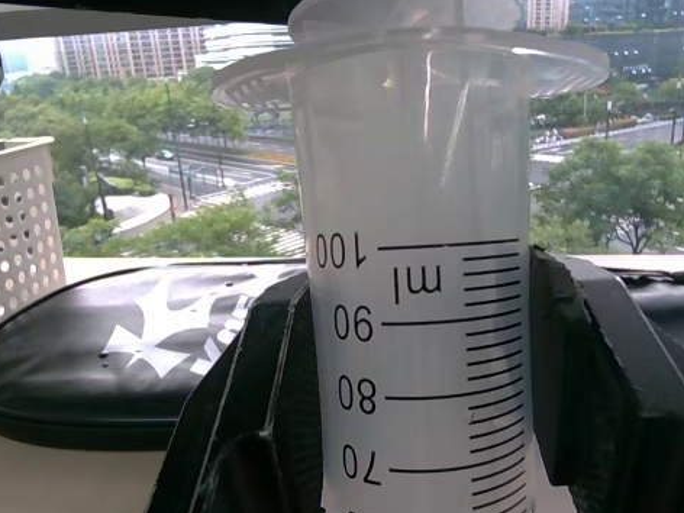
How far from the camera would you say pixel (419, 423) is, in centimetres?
7.8
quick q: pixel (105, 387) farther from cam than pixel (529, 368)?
Yes.
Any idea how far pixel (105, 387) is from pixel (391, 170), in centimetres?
23.6
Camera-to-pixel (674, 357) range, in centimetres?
6.3
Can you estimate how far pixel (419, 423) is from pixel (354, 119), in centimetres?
4.2
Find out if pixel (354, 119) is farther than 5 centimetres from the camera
Yes.
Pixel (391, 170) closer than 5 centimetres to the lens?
No.
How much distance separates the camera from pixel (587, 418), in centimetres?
6.9
